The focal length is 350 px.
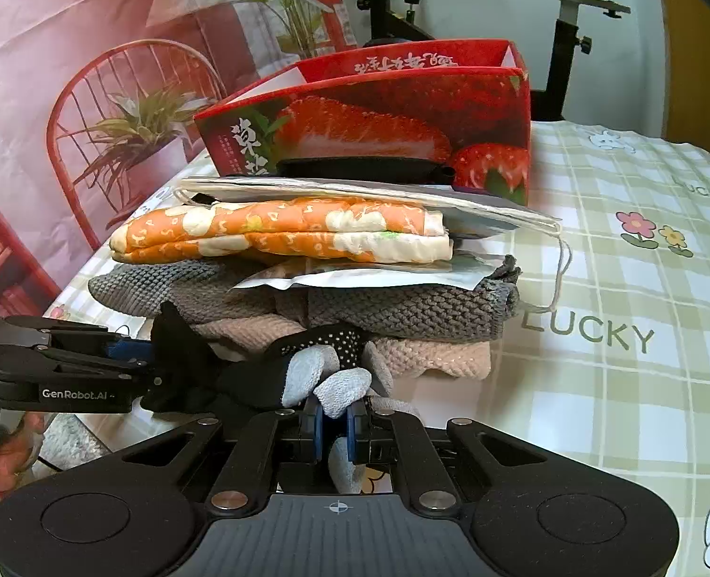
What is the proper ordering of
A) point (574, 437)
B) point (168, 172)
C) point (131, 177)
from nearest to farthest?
point (574, 437) < point (131, 177) < point (168, 172)

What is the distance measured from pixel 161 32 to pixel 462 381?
80.6cm

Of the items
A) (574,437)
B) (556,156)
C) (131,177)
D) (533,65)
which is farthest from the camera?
(533,65)

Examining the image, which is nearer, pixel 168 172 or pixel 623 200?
pixel 623 200

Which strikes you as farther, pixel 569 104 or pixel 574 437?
pixel 569 104

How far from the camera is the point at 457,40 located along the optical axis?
346 mm

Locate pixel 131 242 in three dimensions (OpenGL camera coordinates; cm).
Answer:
(-11.5, 2.6, -15.6)

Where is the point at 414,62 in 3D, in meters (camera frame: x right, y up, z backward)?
(0.081, 0.295, -0.388)

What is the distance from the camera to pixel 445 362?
0.163m

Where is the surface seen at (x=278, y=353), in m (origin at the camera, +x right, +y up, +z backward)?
(-0.036, -0.030, -0.160)

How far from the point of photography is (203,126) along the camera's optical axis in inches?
12.13

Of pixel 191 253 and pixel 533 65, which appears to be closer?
pixel 191 253

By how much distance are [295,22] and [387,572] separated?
1051mm

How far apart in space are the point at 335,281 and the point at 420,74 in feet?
0.560

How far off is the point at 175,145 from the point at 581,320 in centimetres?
75.9

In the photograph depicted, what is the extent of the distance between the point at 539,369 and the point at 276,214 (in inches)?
6.26

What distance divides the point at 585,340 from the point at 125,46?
82.2 cm

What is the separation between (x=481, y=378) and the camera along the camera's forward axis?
6.42 inches

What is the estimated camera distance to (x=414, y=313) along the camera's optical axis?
0.519ft

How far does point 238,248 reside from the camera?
0.152 meters

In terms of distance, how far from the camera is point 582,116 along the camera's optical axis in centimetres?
97.9

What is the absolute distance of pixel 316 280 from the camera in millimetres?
147

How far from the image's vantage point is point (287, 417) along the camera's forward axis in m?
0.090
